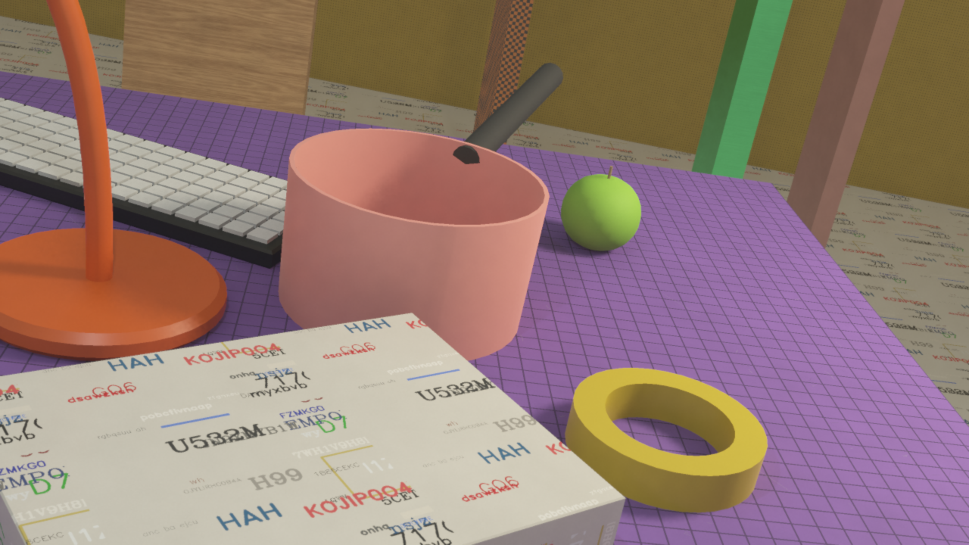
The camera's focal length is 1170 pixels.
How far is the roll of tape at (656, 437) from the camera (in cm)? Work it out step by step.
True size ≈ 10.9 cm
Opposite edges: (569, 415), (761, 465)
Size in pixels = √((761 - 569)² + (465 - 415)²) = 198 px
Distance from the camera = focal length × true size / size in pixels = 1170 × 10.9 / 198 = 64.4 cm
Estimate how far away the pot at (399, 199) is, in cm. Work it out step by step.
True size ≈ 16.2 cm
Opposite edges: (287, 186), (544, 216)
Size in pixels = √((544 - 287)² + (216 - 186)²) = 259 px
Distance from the camera = focal length × true size / size in pixels = 1170 × 16.2 / 259 = 73.2 cm
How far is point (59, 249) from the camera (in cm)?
74.5
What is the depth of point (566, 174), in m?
1.107
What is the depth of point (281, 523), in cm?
48.8
